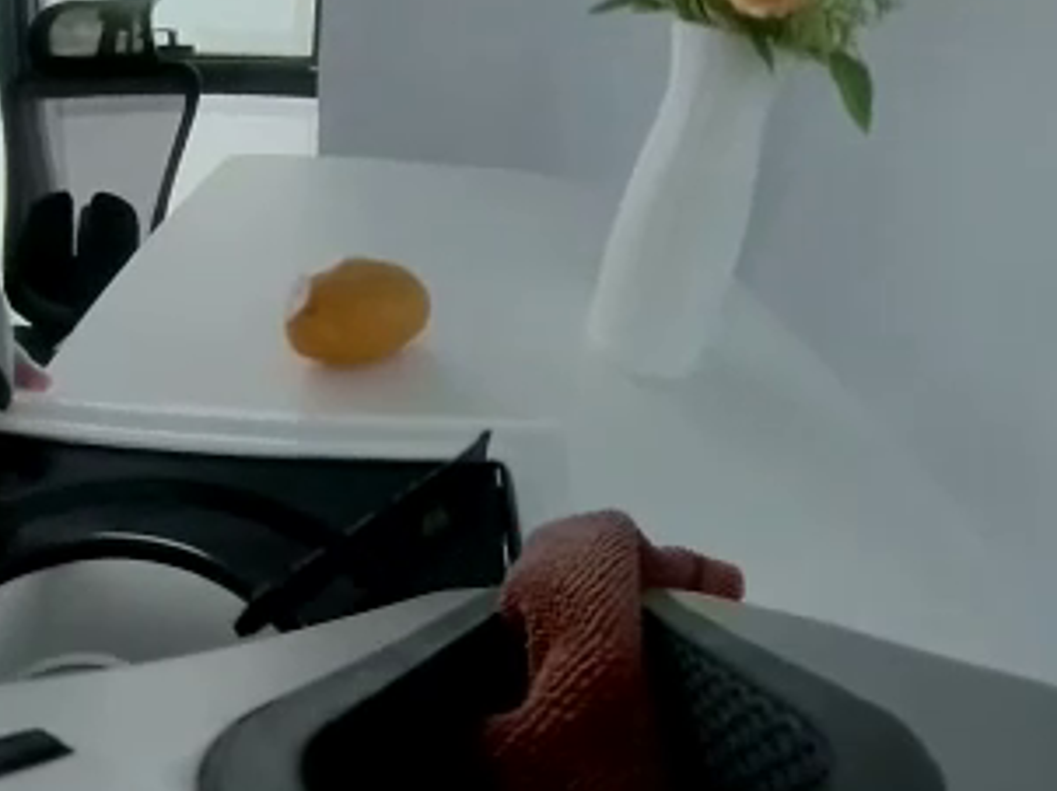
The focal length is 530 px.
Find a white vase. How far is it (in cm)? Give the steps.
Position in the image: (684, 222)
Opposite edges: (628, 187), (745, 223)
Span in pixels = √((745 − 628)² + (223 − 187)²) = 122 px
Real span ≈ 8.2 cm
Distance = focal length × real span ÷ span in pixels = 530 × 8.2 ÷ 122 = 35.6 cm
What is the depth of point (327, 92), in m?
1.037
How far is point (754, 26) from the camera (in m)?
0.255
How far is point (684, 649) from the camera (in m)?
0.078
